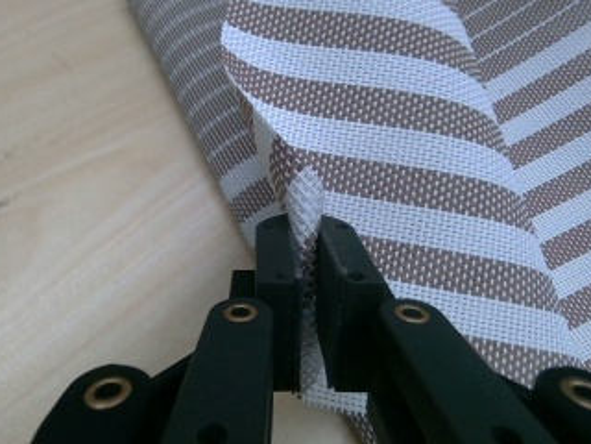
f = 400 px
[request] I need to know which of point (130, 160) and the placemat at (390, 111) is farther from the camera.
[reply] point (130, 160)
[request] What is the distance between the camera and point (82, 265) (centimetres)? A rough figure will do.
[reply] Depth: 15 cm.
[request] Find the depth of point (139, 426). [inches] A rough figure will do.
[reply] Point (139, 426) sits about 2 in away.
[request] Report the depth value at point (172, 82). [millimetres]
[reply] That's 202 mm.
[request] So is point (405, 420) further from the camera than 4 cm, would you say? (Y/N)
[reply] Y
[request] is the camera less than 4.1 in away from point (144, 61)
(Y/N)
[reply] N
